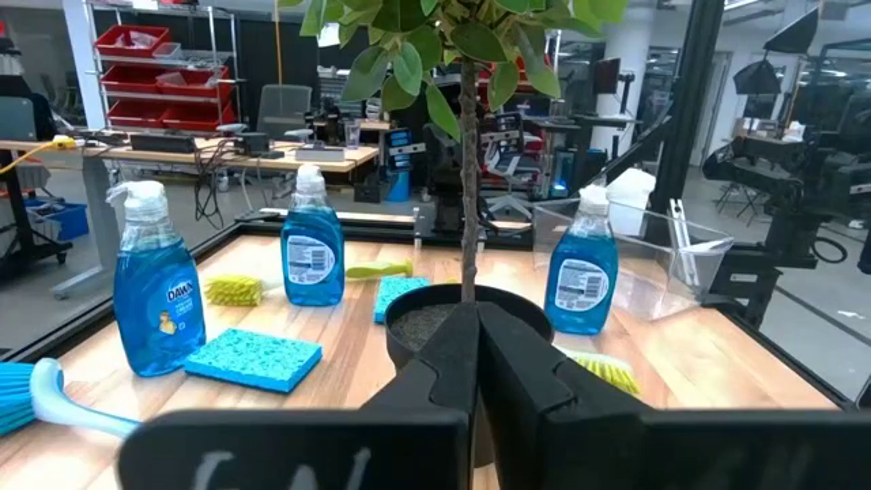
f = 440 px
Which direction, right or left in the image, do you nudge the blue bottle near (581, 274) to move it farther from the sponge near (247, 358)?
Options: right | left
right
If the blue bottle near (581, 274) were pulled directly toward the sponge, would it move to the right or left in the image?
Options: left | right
left
